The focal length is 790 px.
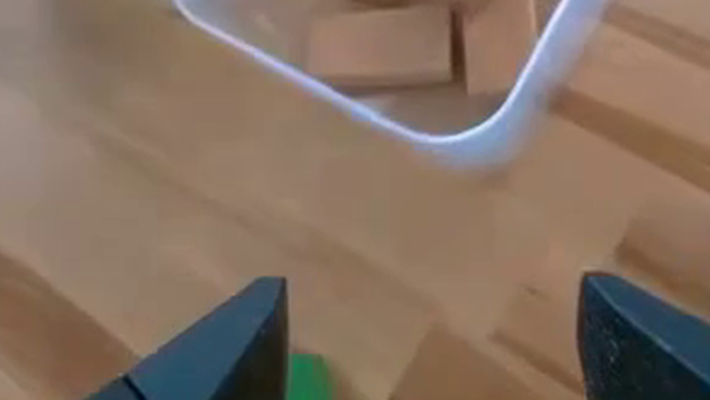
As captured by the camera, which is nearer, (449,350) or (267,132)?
(449,350)

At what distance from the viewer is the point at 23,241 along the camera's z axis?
375mm

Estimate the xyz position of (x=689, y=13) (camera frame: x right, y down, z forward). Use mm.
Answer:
(135, -76, 313)

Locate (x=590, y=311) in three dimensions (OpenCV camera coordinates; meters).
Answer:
(0.030, 0.014, 0.100)

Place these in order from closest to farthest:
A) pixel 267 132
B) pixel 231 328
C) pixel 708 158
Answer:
pixel 231 328 < pixel 708 158 < pixel 267 132

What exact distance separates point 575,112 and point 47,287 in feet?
0.814

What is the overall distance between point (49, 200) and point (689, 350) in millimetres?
347

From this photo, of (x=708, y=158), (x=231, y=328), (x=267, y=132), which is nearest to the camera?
(x=231, y=328)

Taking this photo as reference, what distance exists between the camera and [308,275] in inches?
13.07

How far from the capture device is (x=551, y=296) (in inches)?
11.92

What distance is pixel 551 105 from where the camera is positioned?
0.320 meters

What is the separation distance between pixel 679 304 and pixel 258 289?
9.11 inches

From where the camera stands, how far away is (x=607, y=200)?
30.5cm

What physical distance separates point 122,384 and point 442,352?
9.67 inches

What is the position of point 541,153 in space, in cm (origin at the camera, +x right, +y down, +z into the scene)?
(7.5, -1.9, 31.7)

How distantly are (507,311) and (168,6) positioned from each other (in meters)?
0.219

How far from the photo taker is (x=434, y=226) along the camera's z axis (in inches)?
12.67

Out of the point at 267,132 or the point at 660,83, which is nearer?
the point at 660,83

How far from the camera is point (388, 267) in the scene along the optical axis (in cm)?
32.3

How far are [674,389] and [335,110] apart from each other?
277 millimetres

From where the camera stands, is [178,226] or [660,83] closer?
[660,83]

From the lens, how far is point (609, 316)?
3.68 inches

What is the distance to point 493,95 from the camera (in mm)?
314
